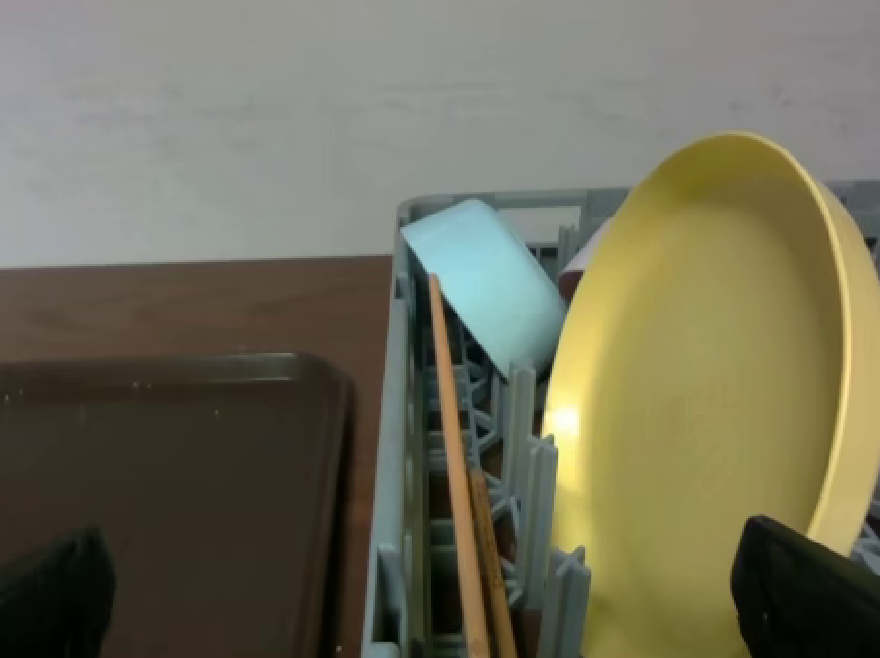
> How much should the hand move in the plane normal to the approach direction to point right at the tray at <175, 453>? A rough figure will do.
5 inches to the left, then 5 inches down
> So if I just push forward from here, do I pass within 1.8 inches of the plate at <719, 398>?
no
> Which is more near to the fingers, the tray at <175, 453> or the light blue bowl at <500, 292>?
the light blue bowl
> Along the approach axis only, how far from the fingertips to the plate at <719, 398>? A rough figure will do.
approximately 5 inches
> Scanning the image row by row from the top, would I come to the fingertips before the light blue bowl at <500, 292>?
no
